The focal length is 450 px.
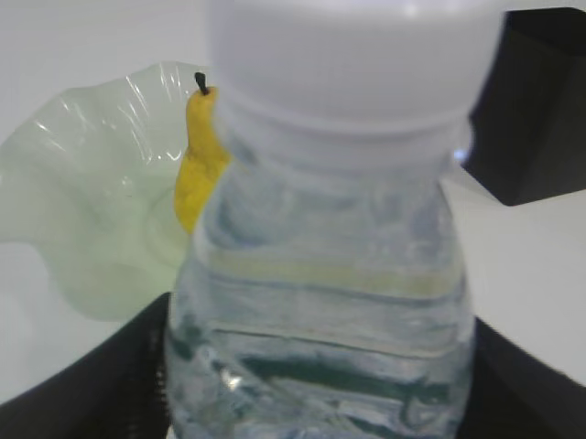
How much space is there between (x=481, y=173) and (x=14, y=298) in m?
0.29

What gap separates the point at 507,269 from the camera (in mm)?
252

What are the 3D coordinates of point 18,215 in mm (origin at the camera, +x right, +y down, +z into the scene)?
(-127, 5, 209)

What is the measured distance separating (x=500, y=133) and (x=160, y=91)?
0.23 meters

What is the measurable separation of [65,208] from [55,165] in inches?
1.28

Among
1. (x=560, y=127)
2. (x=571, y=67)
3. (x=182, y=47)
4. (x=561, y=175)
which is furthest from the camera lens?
(x=182, y=47)

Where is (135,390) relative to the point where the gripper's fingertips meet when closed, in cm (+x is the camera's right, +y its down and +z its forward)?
(-3.3, 0.5, -3.2)

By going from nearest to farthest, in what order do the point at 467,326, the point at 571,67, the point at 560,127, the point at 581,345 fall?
1. the point at 467,326
2. the point at 581,345
3. the point at 571,67
4. the point at 560,127

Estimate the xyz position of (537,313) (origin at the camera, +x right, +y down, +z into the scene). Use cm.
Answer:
(12.3, 5.5, 22.9)

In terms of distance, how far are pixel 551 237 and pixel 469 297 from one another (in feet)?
0.26

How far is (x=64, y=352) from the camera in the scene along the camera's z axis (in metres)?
0.20

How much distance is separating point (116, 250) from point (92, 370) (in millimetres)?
178

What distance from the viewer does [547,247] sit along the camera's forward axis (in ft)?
0.88

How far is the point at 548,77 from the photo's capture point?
0.25 m

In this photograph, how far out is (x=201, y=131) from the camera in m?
0.22

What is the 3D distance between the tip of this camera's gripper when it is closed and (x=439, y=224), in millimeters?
191

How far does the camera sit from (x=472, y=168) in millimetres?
321

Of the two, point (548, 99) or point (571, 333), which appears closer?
point (571, 333)

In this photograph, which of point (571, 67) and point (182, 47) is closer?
point (571, 67)

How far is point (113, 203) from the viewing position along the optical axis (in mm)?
272

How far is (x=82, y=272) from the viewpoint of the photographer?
0.23 metres

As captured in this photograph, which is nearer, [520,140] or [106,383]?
[106,383]

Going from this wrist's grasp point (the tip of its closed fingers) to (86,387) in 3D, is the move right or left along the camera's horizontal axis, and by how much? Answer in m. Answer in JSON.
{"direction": "left", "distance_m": 0.036}

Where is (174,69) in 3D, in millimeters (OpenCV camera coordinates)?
(-83, -94, 315)

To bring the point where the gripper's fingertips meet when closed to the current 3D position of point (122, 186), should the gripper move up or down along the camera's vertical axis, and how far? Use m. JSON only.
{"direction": "up", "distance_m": 0.043}

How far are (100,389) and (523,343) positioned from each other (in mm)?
203

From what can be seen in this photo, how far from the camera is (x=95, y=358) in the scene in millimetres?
84
